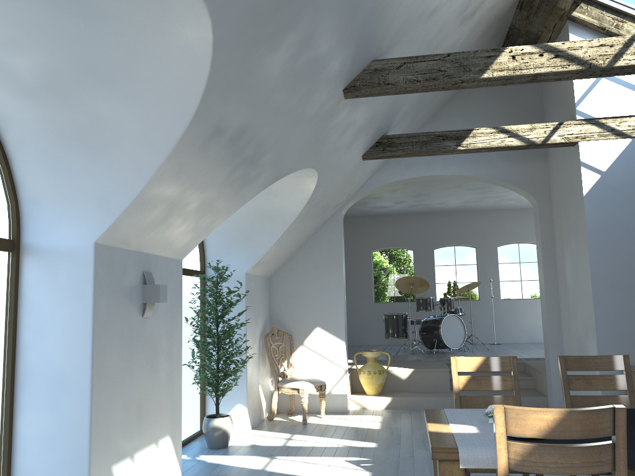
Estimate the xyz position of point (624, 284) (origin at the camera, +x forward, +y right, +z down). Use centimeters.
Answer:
(570, 318, 49)

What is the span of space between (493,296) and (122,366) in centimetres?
993

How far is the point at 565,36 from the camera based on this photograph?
622 centimetres

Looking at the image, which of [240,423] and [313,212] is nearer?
[240,423]

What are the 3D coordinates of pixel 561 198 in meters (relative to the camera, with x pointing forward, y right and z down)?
(6.68, 2.96, -0.49)

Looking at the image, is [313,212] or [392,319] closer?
[313,212]

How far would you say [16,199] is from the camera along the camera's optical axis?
337cm

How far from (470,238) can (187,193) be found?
377 inches

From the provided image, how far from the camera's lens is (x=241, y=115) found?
3.46 m

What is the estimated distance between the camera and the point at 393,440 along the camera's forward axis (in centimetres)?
570

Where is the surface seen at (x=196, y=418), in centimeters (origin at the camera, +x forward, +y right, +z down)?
(614, -135, 202)

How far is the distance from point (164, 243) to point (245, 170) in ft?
2.67

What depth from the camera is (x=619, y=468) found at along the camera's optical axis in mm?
1998

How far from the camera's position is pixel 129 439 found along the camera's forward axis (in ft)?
11.8

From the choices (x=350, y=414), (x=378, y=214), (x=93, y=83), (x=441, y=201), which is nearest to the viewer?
(x=93, y=83)

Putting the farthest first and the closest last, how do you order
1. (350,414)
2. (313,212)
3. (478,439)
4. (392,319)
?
(392,319) > (350,414) > (313,212) > (478,439)

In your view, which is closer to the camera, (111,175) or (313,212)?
(111,175)

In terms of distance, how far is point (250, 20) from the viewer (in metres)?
2.78

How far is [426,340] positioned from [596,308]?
15.1 feet

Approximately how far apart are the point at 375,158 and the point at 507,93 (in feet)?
7.65

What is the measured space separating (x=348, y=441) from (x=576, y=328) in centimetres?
294

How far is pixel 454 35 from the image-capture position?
5452 millimetres

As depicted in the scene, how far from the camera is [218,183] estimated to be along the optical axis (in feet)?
13.0
